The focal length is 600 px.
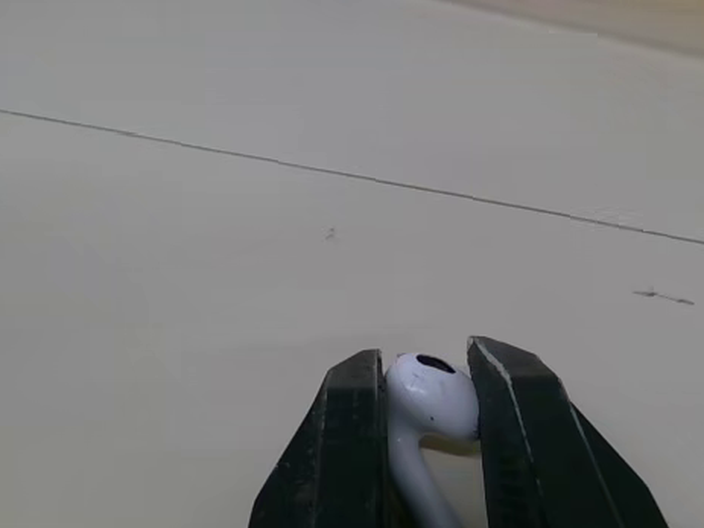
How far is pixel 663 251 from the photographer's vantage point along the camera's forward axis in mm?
146

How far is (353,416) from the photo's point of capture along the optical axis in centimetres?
7.2

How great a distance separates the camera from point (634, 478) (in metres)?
0.063

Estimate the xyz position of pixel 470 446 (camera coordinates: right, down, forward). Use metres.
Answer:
(0.019, 0.030, 0.094)

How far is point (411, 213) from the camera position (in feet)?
0.510

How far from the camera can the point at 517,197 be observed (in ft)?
0.525

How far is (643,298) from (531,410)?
80mm

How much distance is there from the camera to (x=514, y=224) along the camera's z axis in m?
0.153

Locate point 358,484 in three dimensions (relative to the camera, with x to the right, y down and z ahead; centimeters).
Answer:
(0.1, 2.4, 6.4)

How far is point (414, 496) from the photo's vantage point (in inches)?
3.32

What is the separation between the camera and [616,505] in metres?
0.061

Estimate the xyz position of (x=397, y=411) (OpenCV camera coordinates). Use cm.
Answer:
(0.7, 2.3, 9.0)

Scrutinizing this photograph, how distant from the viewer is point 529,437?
0.221ft
